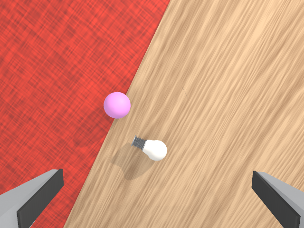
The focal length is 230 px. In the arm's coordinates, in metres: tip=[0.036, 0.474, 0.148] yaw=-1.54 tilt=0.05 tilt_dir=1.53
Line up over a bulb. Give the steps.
Bulb: at (151, 148)
Where the gripper would land: (163, 124)
Error right in the picture: about -0.013 m
Error up in the picture: about -0.022 m
Picture right, in the arm's axes = (cos(yaw), sin(yaw)) = (cos(-1.54), sin(-1.54)) = (0.031, -1.000)
Picture up, in the arm's axes = (-sin(yaw), cos(yaw)) = (1.000, 0.031)
Move = error right * picture right + error up * picture up = -0.013 * (0.031, -1.000) + (-0.022) * (1.000, 0.031) = (-0.022, 0.012) m
New position = tip + move = (0.036, 0.474) + (-0.022, 0.012) = (0.014, 0.486) m
Length of the move = sqrt((-0.022)^2 + 0.012^2) = 0.025 m
Lined up before the move (within 0.02 m)? 0.025 >= 0.02, so no
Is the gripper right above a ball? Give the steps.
Ball: at (117, 105)
Where the gripper would land: (163, 124)
Error right in the picture: about -0.047 m
Error up in the picture: about 0.025 m
Picture right, in the arm's axes = (cos(yaw), sin(yaw)) = (cos(-1.54), sin(-1.54)) = (0.031, -1.000)
Picture up, in the arm's axes = (-sin(yaw), cos(yaw)) = (1.000, 0.031)
Move = error right * picture right + error up * picture up = -0.047 * (0.031, -1.000) + 0.025 * (1.000, 0.031) = (0.024, 0.048) m
New position = tip + move = (0.036, 0.474) + (0.024, 0.048) = (0.060, 0.522) m
Length of the move = sqrt(0.024^2 + 0.048^2) = 0.054 m
Lined up (within 0.02 m)? 0.054 >= 0.02, so no
